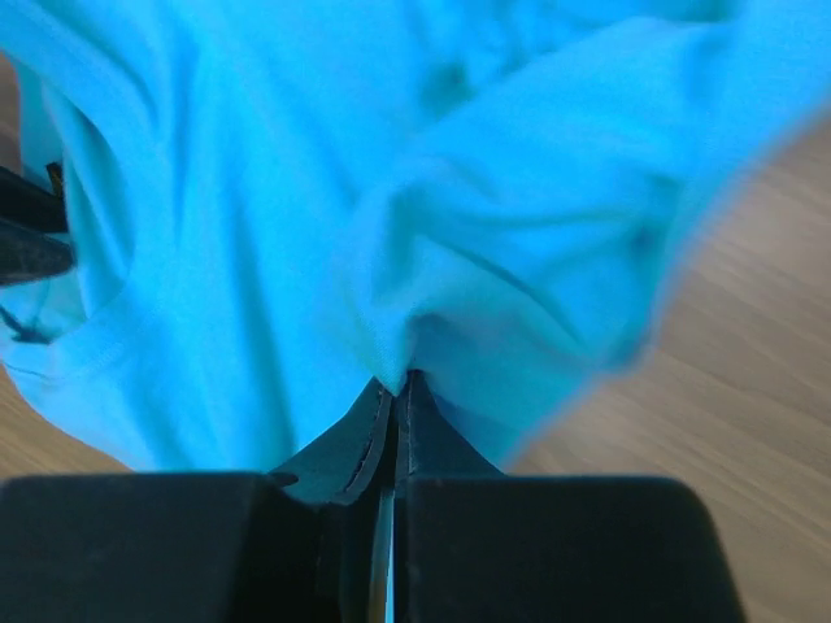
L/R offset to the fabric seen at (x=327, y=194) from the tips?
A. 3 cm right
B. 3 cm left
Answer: B. 3 cm left
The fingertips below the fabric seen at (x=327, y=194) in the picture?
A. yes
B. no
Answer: A. yes
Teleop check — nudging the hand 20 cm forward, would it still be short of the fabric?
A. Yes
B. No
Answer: B. No
